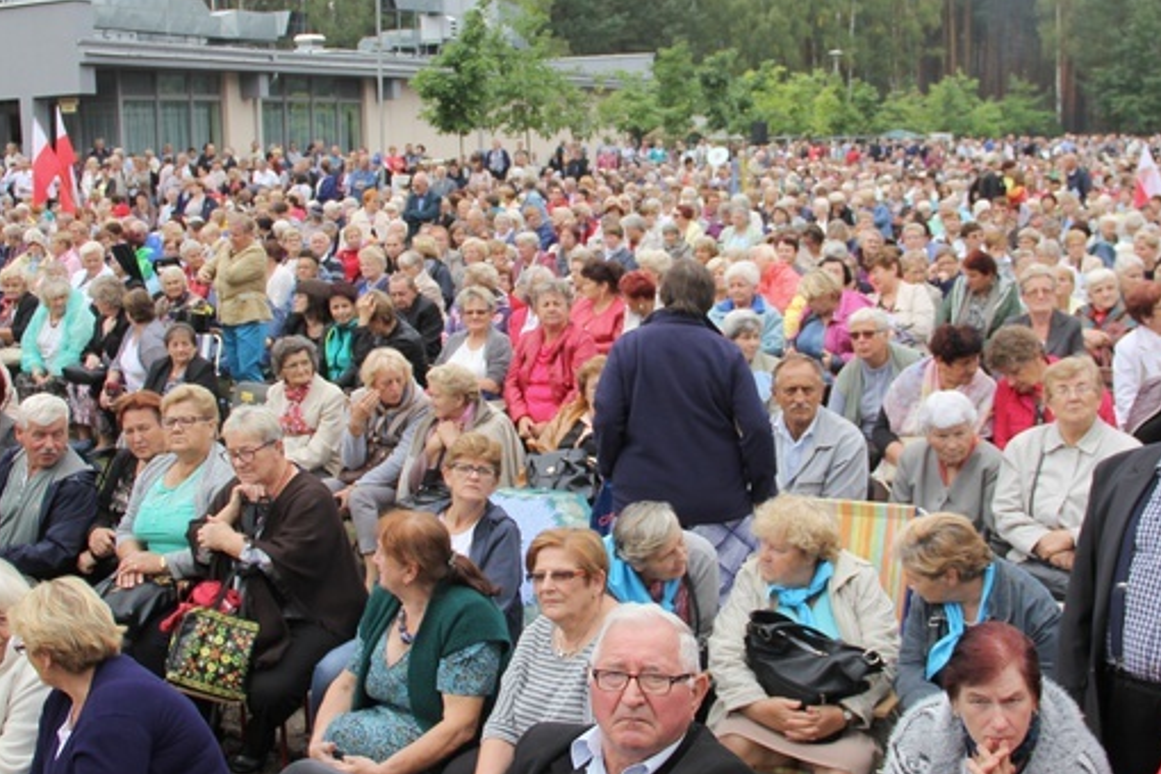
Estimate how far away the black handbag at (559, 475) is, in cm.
641.0
